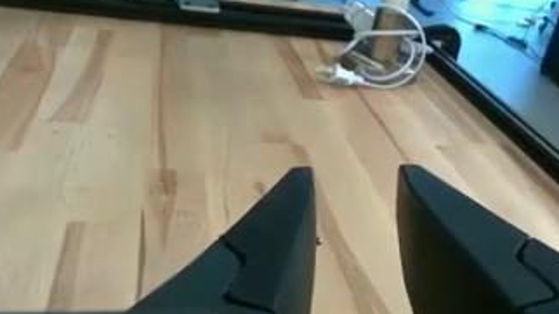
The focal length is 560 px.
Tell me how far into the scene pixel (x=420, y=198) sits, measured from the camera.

Pixel (x=420, y=198) appears at a camera distance of 9.5 cm.

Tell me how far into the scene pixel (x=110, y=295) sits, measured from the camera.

Pixel (x=110, y=295) appears at a camera distance of 31.4 cm.

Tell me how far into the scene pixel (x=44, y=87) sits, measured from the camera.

Pixel (x=44, y=87) appears at a camera distance of 51.0 cm.

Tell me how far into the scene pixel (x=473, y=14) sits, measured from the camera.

Pixel (x=473, y=14) appears at a camera distance of 441.6 cm.

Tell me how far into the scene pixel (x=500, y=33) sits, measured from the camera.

Pixel (x=500, y=33) appears at a camera distance of 420.2 cm.

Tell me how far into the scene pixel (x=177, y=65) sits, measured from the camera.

Pixel (x=177, y=65) appears at a camera distance of 60.4 cm.

